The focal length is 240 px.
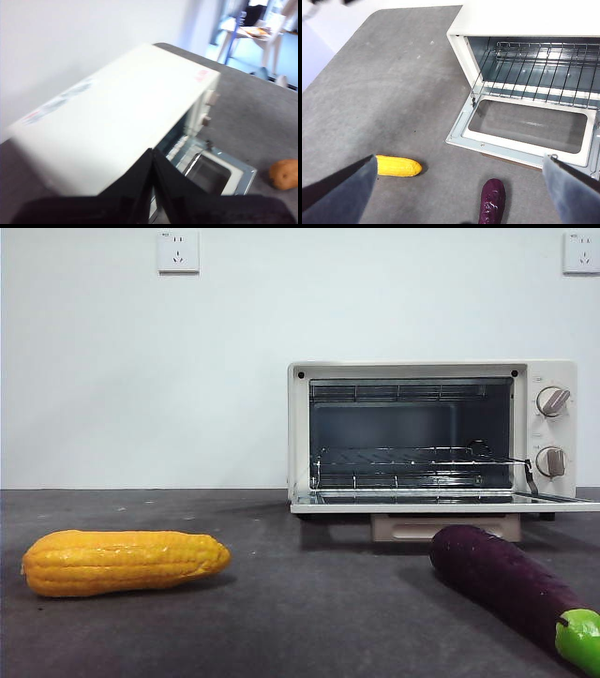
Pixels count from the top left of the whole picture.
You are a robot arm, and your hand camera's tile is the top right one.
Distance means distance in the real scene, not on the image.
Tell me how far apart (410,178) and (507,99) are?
27.5 cm

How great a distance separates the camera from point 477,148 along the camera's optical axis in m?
0.469

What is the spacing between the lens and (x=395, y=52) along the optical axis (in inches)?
32.78

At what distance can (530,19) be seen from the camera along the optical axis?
390 millimetres

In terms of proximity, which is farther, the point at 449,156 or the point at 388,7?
the point at 388,7

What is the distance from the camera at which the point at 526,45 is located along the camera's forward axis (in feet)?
1.838

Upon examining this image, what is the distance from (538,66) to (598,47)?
126 millimetres

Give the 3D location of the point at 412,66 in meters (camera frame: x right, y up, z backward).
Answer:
(-0.119, 0.140, -0.757)

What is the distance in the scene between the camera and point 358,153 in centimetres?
63.3

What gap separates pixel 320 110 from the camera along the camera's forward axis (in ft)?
2.607

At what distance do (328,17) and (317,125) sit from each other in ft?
2.552

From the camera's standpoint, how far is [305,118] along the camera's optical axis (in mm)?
798

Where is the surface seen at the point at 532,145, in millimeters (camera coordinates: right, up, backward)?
(150, -61, -436)

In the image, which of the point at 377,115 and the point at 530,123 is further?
the point at 377,115

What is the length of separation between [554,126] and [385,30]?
28.87 inches

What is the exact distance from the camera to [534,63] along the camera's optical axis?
564mm
